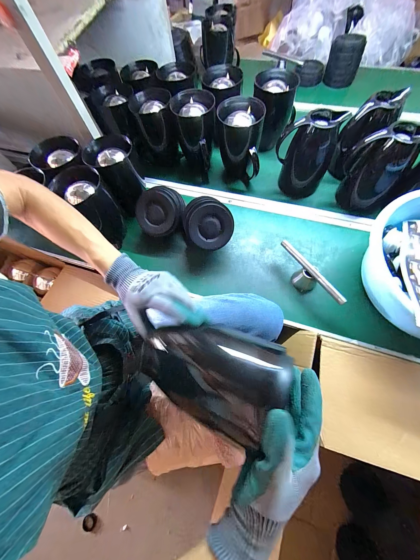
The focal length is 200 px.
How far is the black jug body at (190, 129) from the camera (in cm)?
68.9
